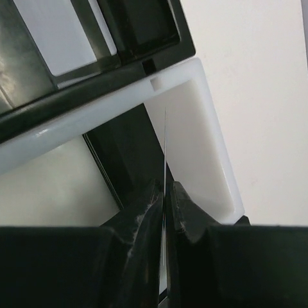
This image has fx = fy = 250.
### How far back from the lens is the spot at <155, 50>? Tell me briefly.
Roughly 5.5 in.

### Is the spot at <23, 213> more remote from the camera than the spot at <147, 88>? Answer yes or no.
yes

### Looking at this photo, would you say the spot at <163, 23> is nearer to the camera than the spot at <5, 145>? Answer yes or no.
no

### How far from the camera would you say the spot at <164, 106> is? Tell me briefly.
Its depth is about 6.9 in.

